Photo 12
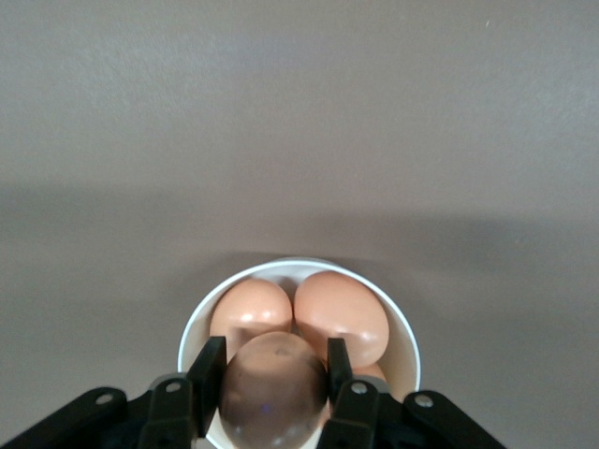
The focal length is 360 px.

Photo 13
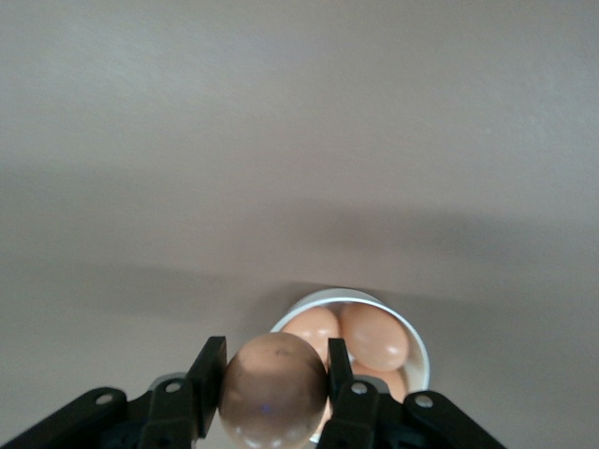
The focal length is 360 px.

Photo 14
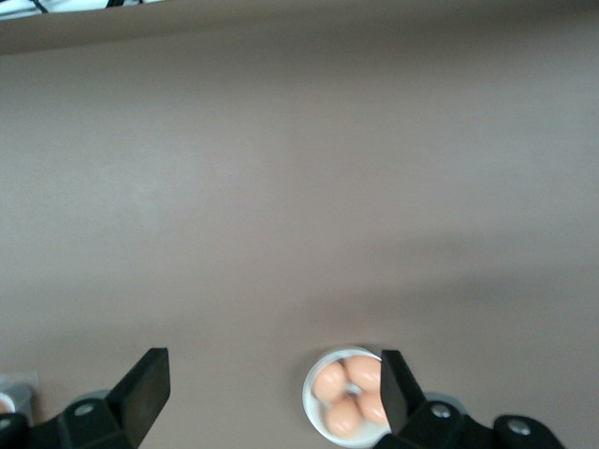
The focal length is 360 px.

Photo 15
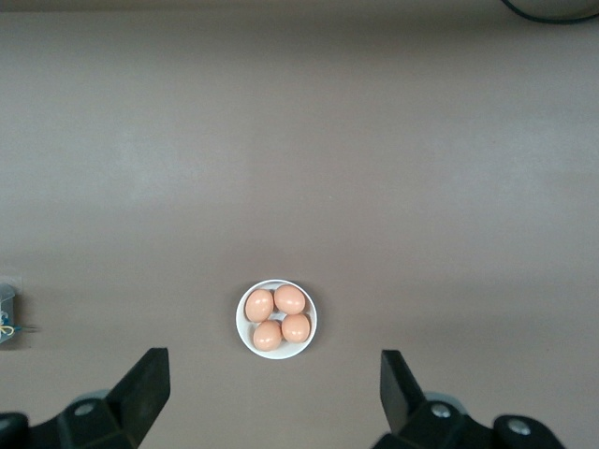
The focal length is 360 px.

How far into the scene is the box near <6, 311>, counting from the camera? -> 56.8 cm
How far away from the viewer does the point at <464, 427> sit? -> 10.0 cm
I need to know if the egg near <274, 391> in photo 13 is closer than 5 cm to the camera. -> No
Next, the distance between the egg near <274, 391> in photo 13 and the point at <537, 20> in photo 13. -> 28.1 cm
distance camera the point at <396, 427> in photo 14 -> 12.0 cm
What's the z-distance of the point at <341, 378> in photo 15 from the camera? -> 57.6 cm
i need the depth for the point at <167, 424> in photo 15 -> 58.9 cm
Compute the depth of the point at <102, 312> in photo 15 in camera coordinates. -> 58.4 cm
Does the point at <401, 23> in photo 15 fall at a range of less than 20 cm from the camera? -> No
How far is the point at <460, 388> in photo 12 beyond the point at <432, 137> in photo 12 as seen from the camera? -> 2.9 cm
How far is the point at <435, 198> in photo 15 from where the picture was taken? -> 55.7 cm
